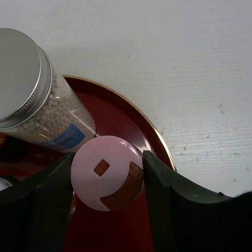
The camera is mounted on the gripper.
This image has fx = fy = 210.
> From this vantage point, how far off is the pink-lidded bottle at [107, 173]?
About 12.4 cm.
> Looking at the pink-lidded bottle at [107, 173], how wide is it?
It's about 4.4 cm across.
